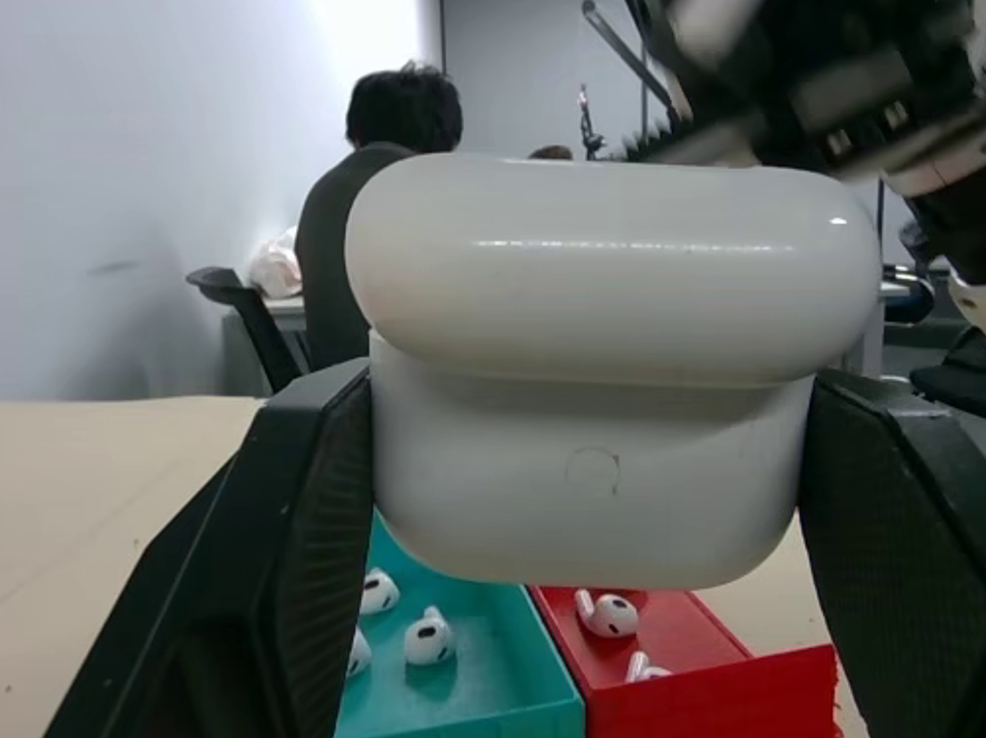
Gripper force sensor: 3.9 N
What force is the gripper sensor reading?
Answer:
3.9 N
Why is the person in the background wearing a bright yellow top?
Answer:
The person's top is dark, not bright yellow.
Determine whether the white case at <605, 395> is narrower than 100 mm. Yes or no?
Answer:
Yes.
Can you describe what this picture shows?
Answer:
A dark gripper holds a glossy white case with its lid open above a teal box and a red box containing white earbuds, with a person sitting in the background.
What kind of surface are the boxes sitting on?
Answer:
A beige tabletop.
